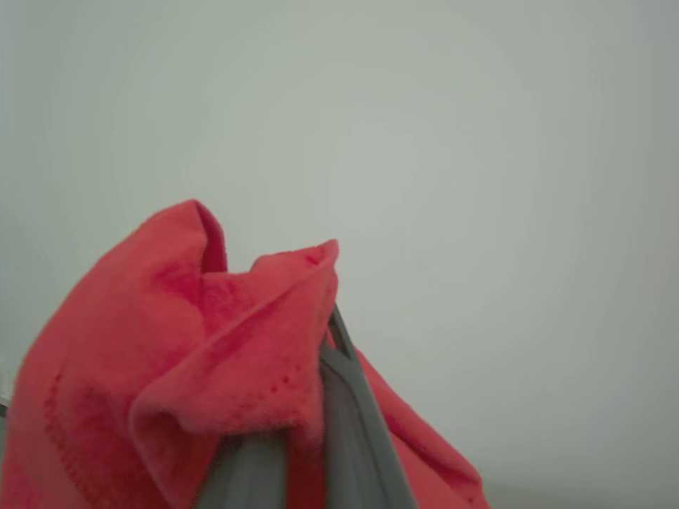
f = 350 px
- For this image, determine the depth of the surface at column 304, row 122. Give it in inches. Roughly is fine.
= 23
- What's the range from the camera to the surface at column 360, row 117? Give it in inches. Roughly is fine.
= 22
- Find out if the surface at column 366, row 119 is farther than 50 inches from the camera
(Y/N)
= N
- I need to know if the surface at column 530, row 201 is closer than 10 inches to the camera. (Y/N)
= N
- Work out whether the surface at column 661, row 298 or the surface at column 163, row 133 is the more distant one.
= surface at column 163, row 133
- I want to know how far the surface at column 631, row 430 is from the camera. Give it in inches. Roughly is fine.
= 21
